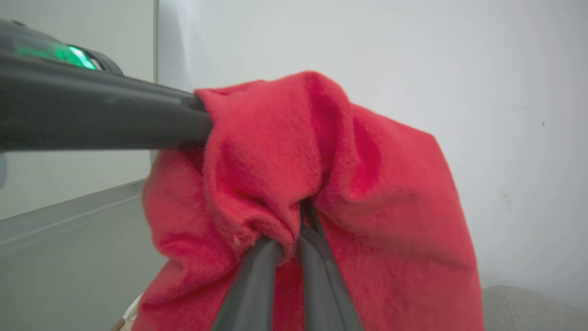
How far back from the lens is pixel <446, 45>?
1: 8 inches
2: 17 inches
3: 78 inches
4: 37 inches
2
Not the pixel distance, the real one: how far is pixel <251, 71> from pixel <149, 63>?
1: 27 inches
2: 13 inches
2
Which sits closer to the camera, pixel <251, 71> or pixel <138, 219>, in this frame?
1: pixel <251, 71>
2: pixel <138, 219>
1
